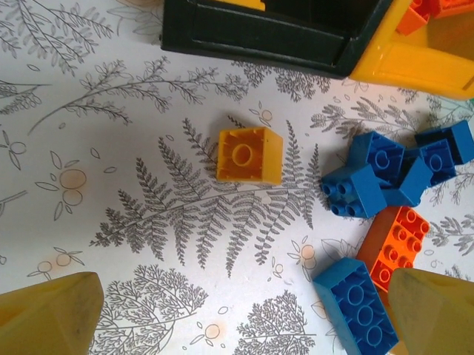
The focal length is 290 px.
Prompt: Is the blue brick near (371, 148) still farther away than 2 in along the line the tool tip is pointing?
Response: Yes.

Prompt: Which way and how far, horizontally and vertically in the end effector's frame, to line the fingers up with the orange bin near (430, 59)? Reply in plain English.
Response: Aligning the claw with the orange bin near (430, 59) in the tool frame takes 5.1 in to the right and 2.3 in up.

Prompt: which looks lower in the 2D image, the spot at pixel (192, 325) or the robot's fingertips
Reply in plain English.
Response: The spot at pixel (192, 325) is lower in the 2D image.

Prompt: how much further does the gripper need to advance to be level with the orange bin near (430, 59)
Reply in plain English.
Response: For the fingertips to be even with the orange bin near (430, 59), the arm must advance 5.6 in.

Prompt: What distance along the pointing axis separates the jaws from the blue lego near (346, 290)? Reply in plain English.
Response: The fingertips would draw level with the blue lego near (346, 290) after a forward move of 2.6 in.

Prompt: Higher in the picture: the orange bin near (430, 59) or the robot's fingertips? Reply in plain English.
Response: In the picture, the orange bin near (430, 59) appears higher than the robot's fingertips.

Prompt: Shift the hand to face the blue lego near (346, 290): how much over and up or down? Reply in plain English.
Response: Before approaching the blue lego near (346, 290), the arm must first move 2.6 in to the right and 2.9 in down.

